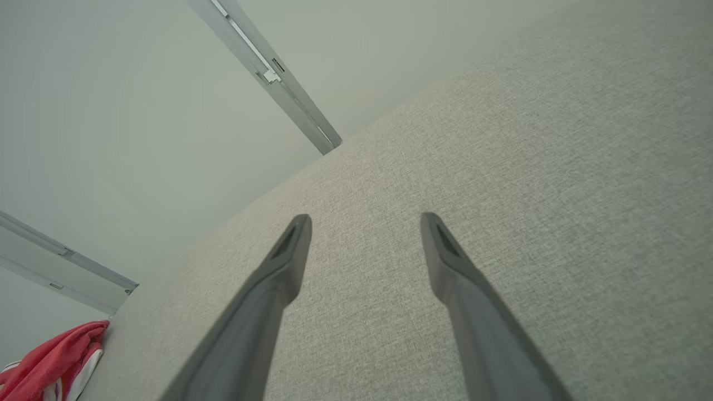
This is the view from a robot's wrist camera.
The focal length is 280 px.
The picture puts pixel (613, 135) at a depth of eighteen centimetres.
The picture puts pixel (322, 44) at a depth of sixty-one centimetres.
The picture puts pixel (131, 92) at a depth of sixty-four centimetres.
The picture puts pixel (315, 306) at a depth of twenty-three centimetres.
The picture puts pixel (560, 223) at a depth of sixteen centimetres.
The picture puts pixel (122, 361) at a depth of thirty-eight centimetres.
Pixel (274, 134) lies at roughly seventy-four centimetres from the camera.
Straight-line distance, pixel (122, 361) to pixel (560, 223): fifty-five centimetres.
